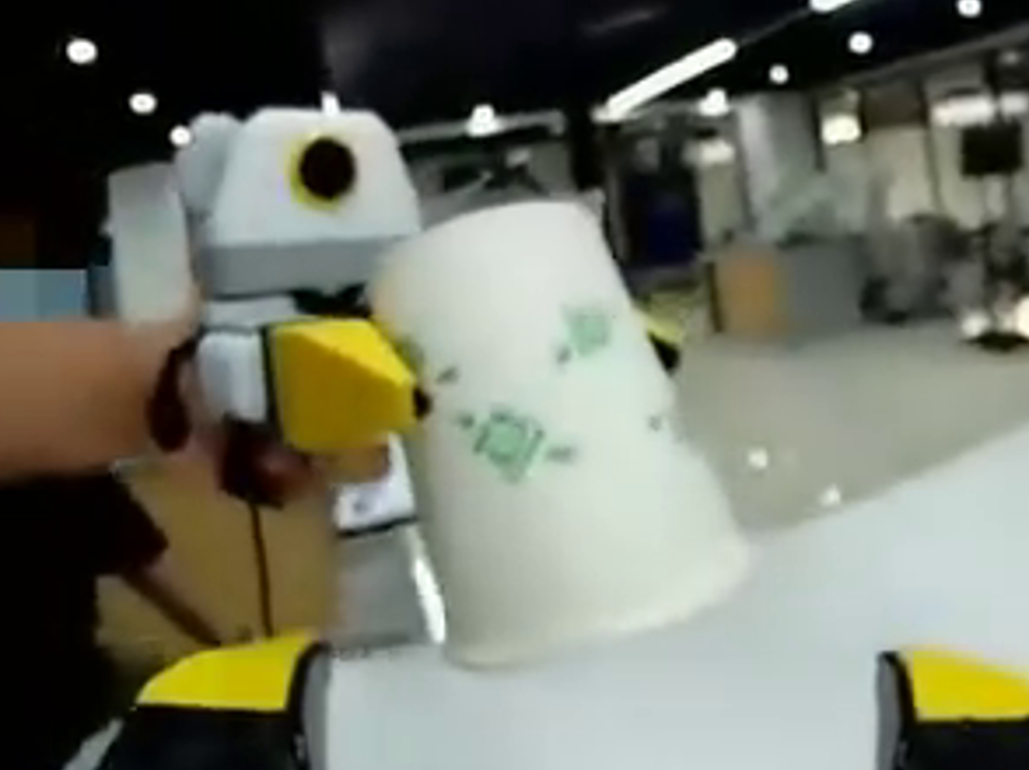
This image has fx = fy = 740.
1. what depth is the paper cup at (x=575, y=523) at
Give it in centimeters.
12.8 centimeters
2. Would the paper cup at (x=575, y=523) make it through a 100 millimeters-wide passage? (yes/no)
Yes
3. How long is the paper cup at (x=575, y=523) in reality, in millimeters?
83 millimeters
